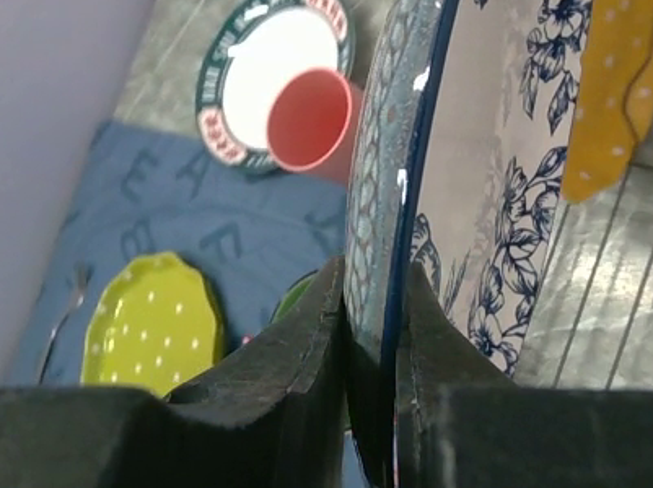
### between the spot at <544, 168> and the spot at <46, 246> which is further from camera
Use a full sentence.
Of the two, the spot at <544, 168> and the spot at <46, 246>, the farther is the spot at <46, 246>.

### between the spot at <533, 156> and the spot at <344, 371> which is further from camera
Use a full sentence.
Of the two, the spot at <533, 156> and the spot at <344, 371>, the farther is the spot at <533, 156>.

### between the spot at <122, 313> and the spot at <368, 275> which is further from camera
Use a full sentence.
Of the two, the spot at <122, 313> and the spot at <368, 275>, the farther is the spot at <122, 313>.

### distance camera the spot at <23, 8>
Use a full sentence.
The spot at <23, 8> has a depth from the camera of 73.9 cm.

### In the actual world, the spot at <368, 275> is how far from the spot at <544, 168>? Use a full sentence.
distance from the spot at <368, 275> to the spot at <544, 168> is roughly 12.6 cm

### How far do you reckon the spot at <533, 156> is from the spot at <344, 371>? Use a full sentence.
A string stretched from the spot at <533, 156> to the spot at <344, 371> would measure 13.8 cm.

